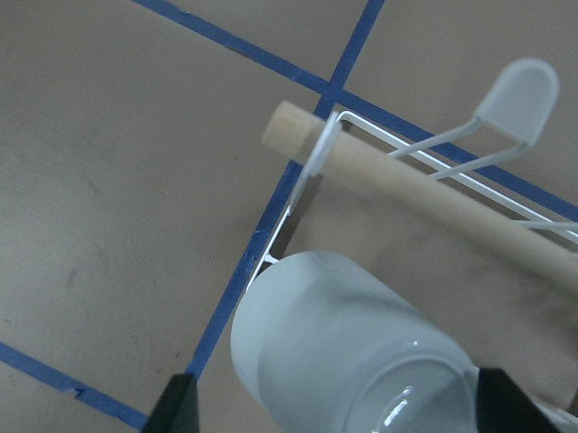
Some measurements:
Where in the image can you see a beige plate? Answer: I don't see the beige plate anywhere in the frame.
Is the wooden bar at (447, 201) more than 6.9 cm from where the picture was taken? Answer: yes
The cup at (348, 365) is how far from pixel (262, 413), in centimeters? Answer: 17.4 cm
